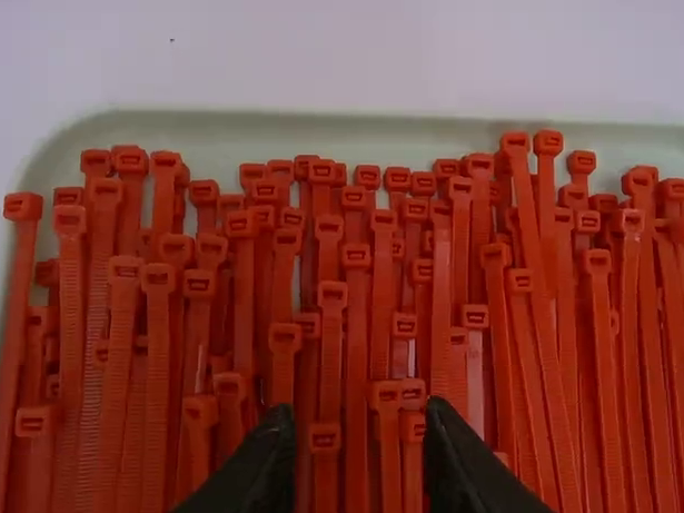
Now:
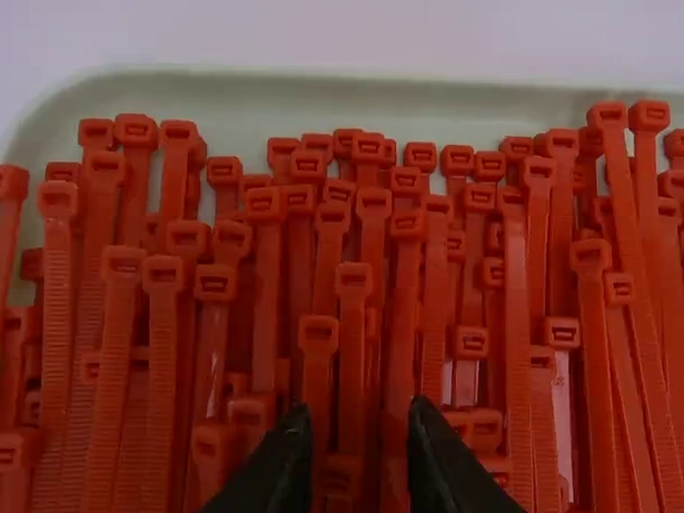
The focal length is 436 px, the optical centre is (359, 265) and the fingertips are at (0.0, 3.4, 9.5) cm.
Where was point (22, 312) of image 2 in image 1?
[42, 311]
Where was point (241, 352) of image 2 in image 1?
[222, 337]
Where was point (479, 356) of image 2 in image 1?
[410, 336]
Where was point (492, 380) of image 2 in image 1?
[419, 355]
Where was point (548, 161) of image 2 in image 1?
[468, 180]
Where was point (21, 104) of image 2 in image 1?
[29, 137]
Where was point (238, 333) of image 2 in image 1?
[219, 322]
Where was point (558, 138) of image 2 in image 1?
[477, 161]
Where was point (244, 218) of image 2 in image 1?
[221, 233]
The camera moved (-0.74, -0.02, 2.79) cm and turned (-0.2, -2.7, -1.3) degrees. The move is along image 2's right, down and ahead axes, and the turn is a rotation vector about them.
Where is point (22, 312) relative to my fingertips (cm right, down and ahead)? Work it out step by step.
Match in image 1: (42, 311)
Lens distortion: small
Without the rotation = (42, 311) rotated by (0.2, 2.7, 1.3) degrees = (72, 301)
Shift in x = 72 - 22 = 50 px
Pixels from centre = 72 - 359 = -287 px
Depth = (focal length · move right - pixels from centre · move ahead) / shift = (436 · (-0.74) - (-287) · 2.79) / 50 = (-322.64 - (-800.73)) / 50 = 478.09 / 50 = 9.6 cm
Right of the camera = (x - centre x) · depth / focal length = (22 - 359) · 9.6 / 436 = -7.4 cm
Down from the camera = (y - centre y) · depth / focal length = (312 - 265) · 9.6 / 436 = 1.0 cm
Offset = (right, down, depth) - fingertips = (-7.4, 1.0, 9.6) - (0.0, 3.4, 9.5) = (-7.4, -2.4, 0.1) cm
Would closing now pinch that exact spot? no
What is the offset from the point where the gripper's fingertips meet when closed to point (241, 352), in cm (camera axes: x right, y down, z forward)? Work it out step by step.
Match in image 1: (222, 337)
Lens distortion: small
Without the rotation = (222, 337) rotated by (0.2, 2.7, 1.3) degrees = (243, 332)
Shift in y = 332 - 352 = -20 px
Pixels from centre = 332 - 265 = 67 px
Depth = (focal length · move down - pixels from centre · move ahead) / shift = (436 · (-0.02) - 67 · 2.79) / (-20) = (-8.72 - 186.93) / (-20) = -195.65 / (-20) = 9.8 cm
Right of the camera = (x - centre x) · depth / focal length = (241 - 359) · 9.8 / 436 = -2.7 cm
Down from the camera = (y - centre y) · depth / focal length = (352 - 265) · 9.8 / 436 = 2.0 cm
Offset = (right, down, depth) - fingertips = (-2.7, 2.0, 9.8) - (0.0, 3.4, 9.5) = (-2.7, -1.4, 0.3) cm
Would closing now pinch that exact spot? maybe
